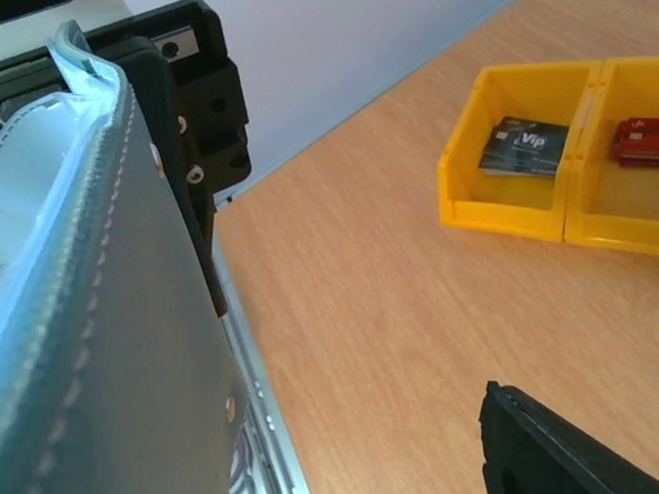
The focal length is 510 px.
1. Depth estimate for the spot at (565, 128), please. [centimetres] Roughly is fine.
53 centimetres
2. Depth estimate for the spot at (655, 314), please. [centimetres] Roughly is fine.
43 centimetres
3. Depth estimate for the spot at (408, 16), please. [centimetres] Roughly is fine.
75 centimetres
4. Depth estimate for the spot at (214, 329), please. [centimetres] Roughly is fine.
12 centimetres
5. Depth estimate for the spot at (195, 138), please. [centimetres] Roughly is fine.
19 centimetres
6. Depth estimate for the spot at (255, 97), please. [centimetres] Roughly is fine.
74 centimetres
